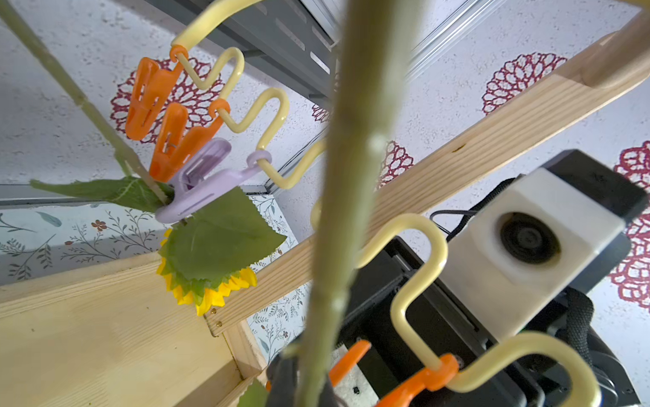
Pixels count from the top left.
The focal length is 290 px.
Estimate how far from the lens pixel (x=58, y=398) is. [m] Pixel (x=58, y=398) sits about 0.273 metres away.
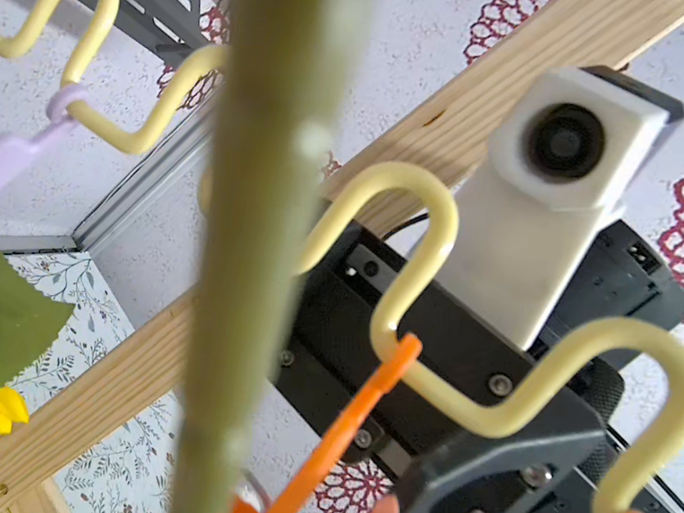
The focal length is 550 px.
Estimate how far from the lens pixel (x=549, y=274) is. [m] Pixel (x=549, y=274) sits about 0.218 metres away.
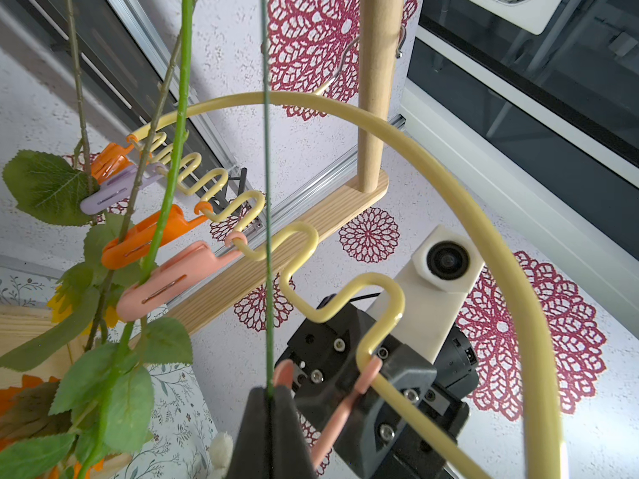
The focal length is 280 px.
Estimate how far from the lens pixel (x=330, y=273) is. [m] Pixel (x=330, y=273) sits about 0.849 metres away.
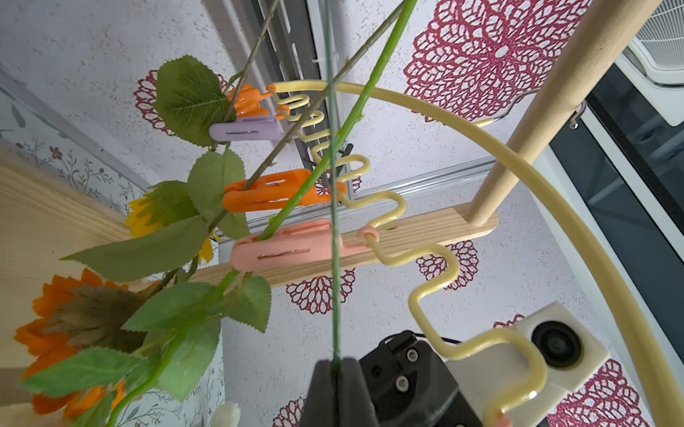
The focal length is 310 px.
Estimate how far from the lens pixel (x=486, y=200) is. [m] Pixel (x=486, y=200) sits about 0.363 metres away.
